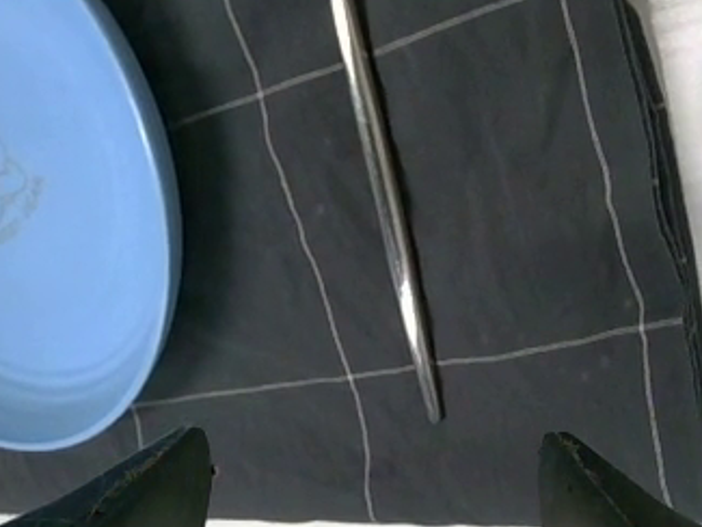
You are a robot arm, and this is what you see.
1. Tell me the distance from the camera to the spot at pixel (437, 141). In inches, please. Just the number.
9.0
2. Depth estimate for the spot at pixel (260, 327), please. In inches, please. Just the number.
11.0
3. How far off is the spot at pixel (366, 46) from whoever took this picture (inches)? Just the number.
9.0
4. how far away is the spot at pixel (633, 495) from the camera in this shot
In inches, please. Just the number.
4.1
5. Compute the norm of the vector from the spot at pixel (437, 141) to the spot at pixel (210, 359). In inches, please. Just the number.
4.6
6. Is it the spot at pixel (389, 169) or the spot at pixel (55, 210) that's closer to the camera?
spot at pixel (389, 169)
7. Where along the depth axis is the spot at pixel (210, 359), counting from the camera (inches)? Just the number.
11.6
